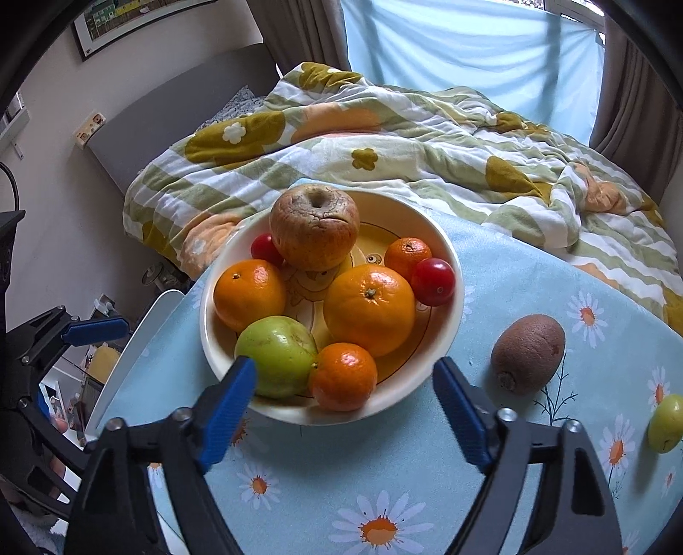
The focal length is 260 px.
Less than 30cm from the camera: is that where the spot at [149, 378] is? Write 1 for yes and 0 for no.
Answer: 1
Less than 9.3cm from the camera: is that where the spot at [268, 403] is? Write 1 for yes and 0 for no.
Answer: 0
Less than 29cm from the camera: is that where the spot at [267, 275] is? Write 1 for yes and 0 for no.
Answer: 1
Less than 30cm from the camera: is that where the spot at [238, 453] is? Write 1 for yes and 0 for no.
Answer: 1
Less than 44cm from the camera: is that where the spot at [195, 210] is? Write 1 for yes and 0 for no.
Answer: 0
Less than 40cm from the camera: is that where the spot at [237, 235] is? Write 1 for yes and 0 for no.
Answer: 1
